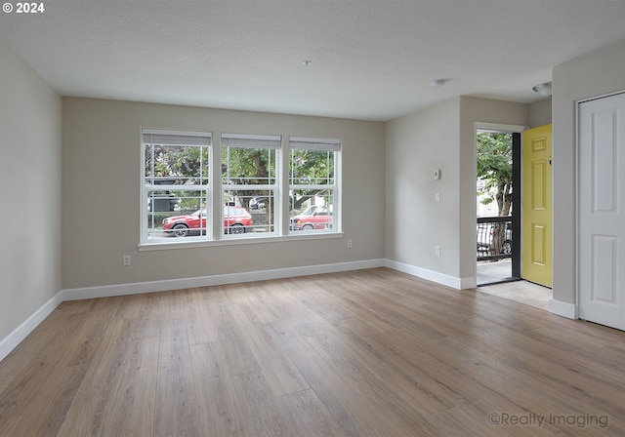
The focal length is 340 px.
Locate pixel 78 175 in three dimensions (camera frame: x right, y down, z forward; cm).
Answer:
(-278, -52, 409)

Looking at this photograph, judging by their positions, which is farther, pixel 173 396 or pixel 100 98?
pixel 100 98

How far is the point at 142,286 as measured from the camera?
4371mm

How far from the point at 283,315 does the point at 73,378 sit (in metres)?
1.76

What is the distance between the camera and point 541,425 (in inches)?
69.3

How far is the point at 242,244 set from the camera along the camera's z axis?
4887mm

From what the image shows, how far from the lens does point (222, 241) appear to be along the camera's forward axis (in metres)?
4.75

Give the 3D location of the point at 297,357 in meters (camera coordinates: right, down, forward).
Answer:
(-0.11, 1.03, 2.56)

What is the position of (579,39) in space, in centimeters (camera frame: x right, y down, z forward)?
(211, -141, 272)

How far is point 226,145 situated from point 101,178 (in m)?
1.59

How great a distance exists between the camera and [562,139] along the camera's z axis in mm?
3277

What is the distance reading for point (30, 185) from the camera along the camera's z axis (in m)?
3.15

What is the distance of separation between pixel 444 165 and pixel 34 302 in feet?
15.7

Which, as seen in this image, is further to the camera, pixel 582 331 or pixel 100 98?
pixel 100 98

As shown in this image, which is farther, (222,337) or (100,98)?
(100,98)

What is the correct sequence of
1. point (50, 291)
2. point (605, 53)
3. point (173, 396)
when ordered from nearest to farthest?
1. point (173, 396)
2. point (605, 53)
3. point (50, 291)

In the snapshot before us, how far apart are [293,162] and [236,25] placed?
286cm

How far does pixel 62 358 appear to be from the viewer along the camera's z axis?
8.48 feet

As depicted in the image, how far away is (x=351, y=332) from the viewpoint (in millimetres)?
3039

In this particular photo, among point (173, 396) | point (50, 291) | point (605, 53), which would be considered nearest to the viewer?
point (173, 396)

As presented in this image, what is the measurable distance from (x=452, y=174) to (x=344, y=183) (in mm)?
1686

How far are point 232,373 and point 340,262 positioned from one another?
3371 mm

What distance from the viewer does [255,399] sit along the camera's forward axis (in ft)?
6.63
